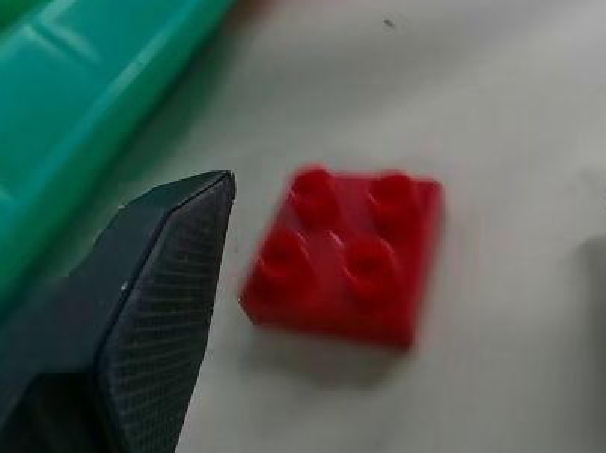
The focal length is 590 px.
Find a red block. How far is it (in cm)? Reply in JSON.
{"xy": [341, 268], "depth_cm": 10.5}
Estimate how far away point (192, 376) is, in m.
0.08
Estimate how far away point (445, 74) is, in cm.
15.6
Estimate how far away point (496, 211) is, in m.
0.12
